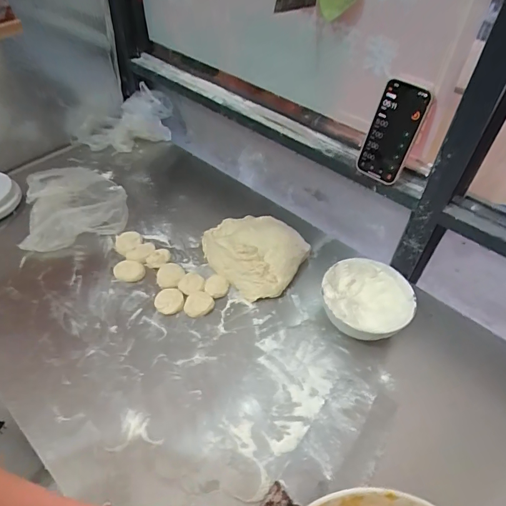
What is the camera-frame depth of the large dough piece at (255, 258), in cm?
71.1
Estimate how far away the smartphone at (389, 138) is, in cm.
59.7
